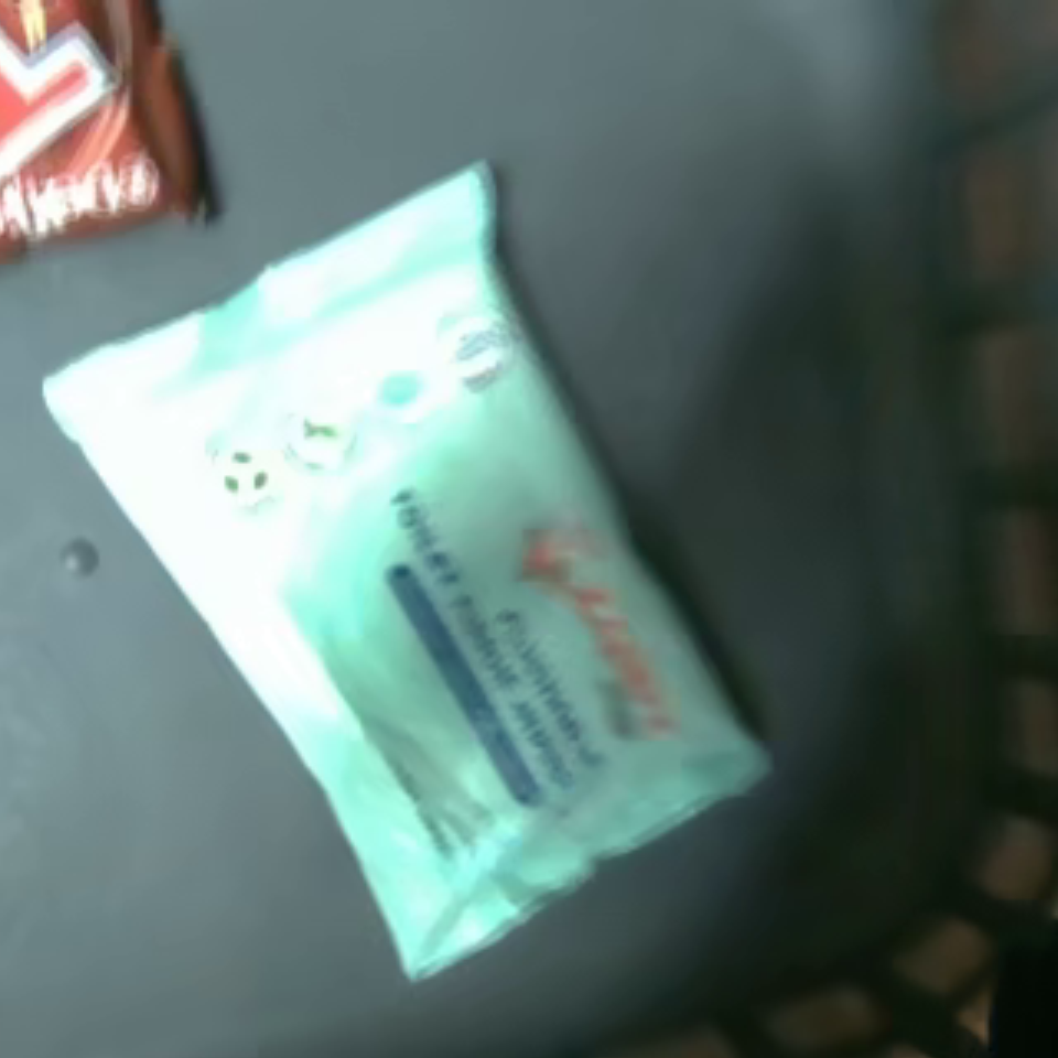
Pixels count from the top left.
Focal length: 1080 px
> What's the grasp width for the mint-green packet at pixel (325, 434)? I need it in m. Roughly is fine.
0.07 meters.
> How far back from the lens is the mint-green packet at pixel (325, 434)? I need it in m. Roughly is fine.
0.19 meters.
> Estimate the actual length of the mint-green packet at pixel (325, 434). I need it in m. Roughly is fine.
0.12 meters.
